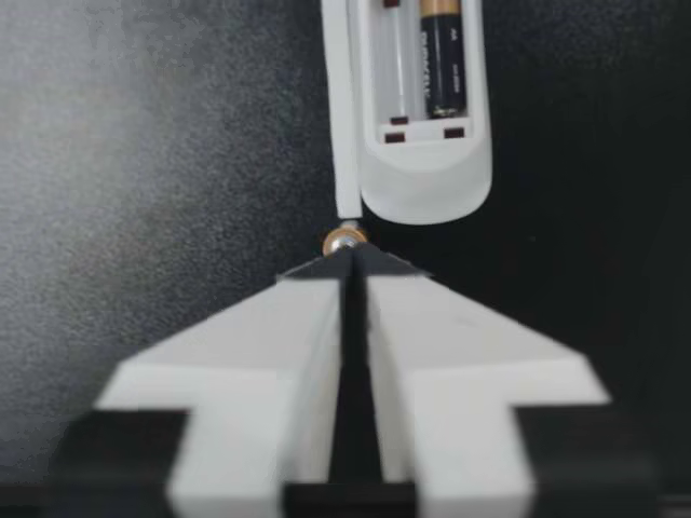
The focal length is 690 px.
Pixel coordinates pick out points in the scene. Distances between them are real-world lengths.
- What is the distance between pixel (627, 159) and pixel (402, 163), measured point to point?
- 3.3 in
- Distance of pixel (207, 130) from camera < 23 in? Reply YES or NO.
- YES
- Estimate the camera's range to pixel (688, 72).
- 9.6 in
